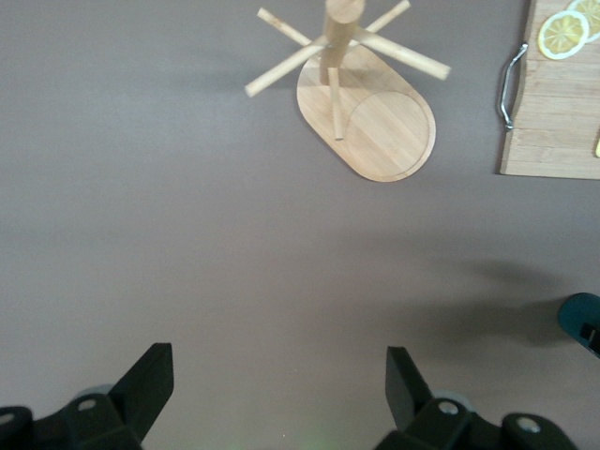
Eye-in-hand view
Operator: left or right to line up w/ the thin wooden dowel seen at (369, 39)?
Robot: I'd say right.
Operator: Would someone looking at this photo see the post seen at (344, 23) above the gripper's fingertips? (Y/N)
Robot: Y.
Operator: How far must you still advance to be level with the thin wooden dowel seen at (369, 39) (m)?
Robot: Around 0.120 m forward.
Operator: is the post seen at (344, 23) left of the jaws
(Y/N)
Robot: N
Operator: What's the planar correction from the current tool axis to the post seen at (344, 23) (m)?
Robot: Shift 0.037 m right and 0.189 m up.
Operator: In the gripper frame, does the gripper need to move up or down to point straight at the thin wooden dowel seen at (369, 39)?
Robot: Shift up.
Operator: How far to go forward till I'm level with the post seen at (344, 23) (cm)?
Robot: 8.9 cm forward.
